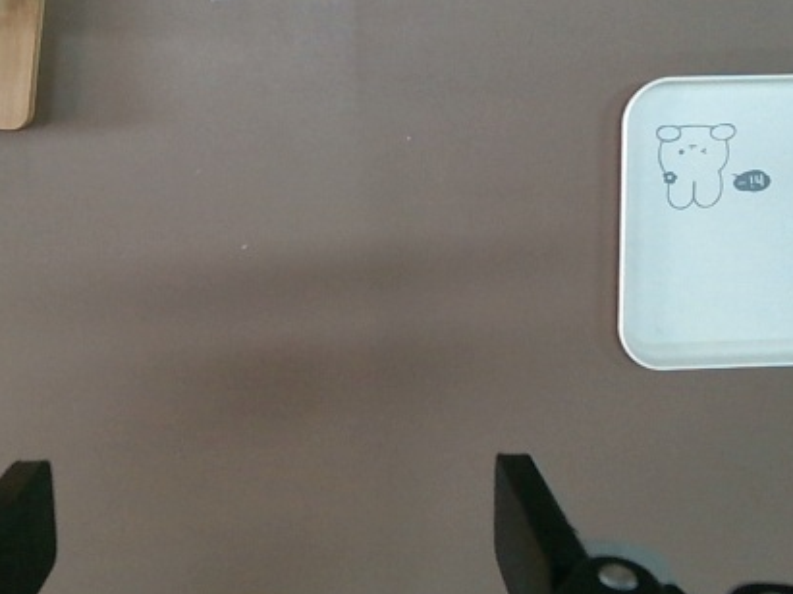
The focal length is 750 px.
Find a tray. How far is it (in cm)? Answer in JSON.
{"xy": [780, 193], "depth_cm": 55.4}
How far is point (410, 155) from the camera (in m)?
0.546
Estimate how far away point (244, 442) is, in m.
0.568
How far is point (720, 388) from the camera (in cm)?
57.1
